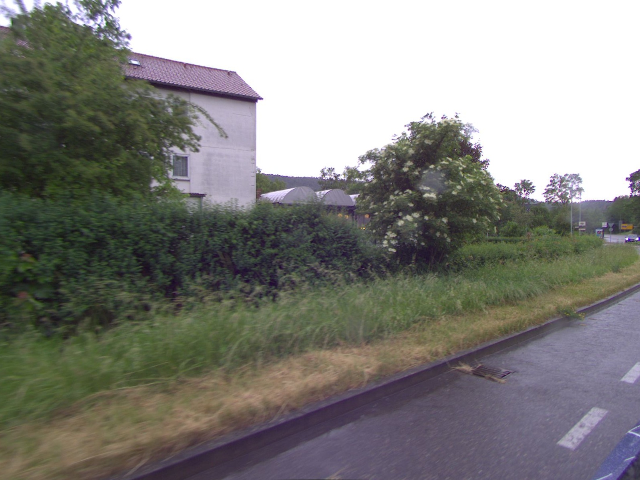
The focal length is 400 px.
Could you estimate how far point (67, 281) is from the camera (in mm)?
5374

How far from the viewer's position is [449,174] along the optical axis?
11045mm

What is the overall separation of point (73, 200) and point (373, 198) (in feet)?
24.7

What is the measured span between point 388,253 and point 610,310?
186 inches

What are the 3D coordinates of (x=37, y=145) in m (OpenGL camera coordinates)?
(-4.01, 1.29, -5.65)

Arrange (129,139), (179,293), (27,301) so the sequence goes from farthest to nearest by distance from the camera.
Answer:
(129,139)
(179,293)
(27,301)

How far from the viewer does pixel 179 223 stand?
21.0ft

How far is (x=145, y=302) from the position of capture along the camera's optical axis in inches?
239

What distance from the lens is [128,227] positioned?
5758mm

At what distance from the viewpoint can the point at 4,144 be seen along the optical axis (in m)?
5.77

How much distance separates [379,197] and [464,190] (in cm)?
238

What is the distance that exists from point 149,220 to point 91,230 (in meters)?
0.79

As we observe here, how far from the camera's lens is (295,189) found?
24048mm

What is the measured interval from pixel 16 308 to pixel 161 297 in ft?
6.22

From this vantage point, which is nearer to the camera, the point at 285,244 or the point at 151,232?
the point at 151,232

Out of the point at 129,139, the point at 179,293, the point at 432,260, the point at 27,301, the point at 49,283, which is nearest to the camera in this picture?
the point at 27,301

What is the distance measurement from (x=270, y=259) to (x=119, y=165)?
2.98 metres

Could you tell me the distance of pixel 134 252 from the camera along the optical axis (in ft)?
19.7

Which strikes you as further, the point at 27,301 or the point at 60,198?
the point at 60,198

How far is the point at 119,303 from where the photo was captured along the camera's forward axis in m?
5.71

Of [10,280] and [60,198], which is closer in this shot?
[10,280]

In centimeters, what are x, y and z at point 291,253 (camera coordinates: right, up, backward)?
(-55, -24, -758)

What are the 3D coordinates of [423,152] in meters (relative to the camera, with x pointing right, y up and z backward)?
(2.65, 2.17, -10.19)
